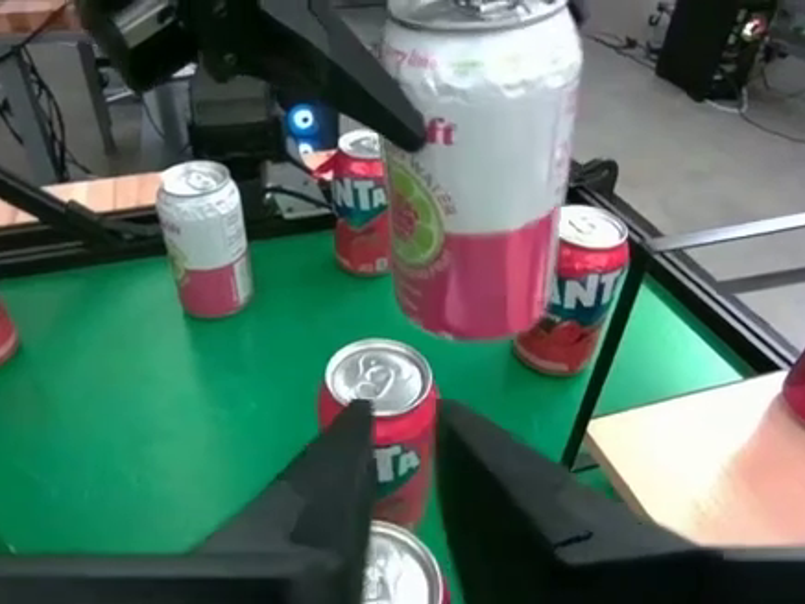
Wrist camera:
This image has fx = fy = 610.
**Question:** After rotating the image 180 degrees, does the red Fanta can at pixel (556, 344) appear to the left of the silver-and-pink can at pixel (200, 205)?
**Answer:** yes

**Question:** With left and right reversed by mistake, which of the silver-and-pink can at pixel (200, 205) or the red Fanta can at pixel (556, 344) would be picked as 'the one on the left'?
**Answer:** the red Fanta can

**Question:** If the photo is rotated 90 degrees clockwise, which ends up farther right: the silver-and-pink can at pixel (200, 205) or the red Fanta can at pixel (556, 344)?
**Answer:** the silver-and-pink can

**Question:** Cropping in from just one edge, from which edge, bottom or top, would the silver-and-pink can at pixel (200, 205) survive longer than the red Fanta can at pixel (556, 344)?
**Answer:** bottom

